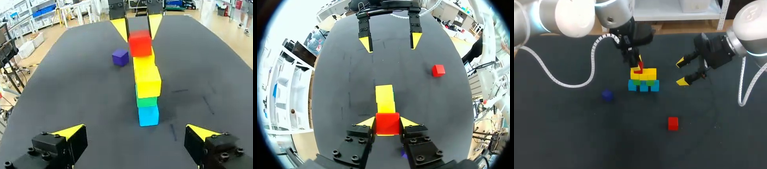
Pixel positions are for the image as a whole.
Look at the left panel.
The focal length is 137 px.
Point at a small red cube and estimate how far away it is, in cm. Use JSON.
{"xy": [140, 44], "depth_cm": 18.6}
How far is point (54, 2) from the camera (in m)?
3.19
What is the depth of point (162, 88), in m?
0.28
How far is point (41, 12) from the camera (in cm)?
311.4
